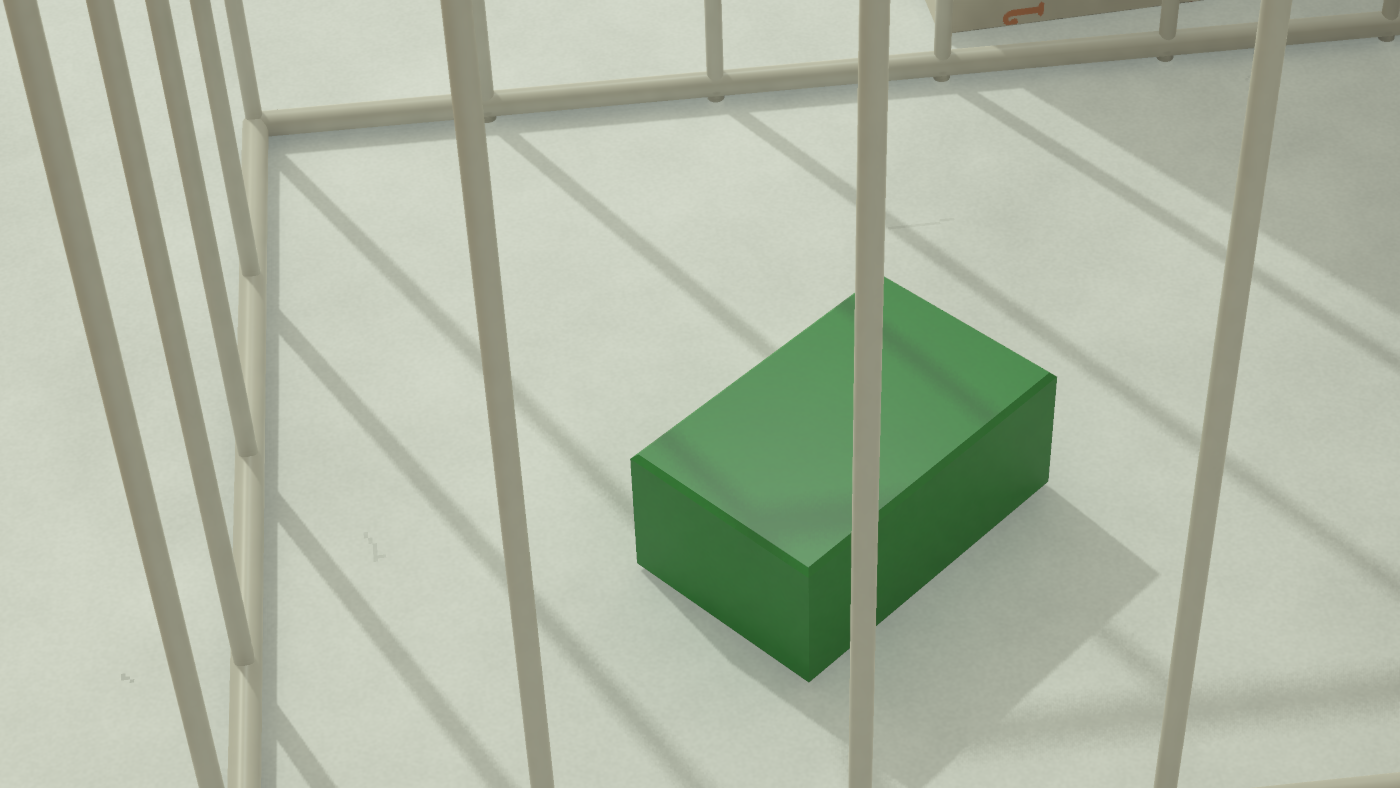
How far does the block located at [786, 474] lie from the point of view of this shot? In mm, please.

426 millimetres

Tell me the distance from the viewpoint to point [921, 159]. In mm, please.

524 millimetres

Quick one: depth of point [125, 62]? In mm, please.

348 millimetres

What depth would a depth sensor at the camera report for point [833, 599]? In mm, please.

420 millimetres

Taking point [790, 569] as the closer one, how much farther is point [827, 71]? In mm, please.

123 millimetres

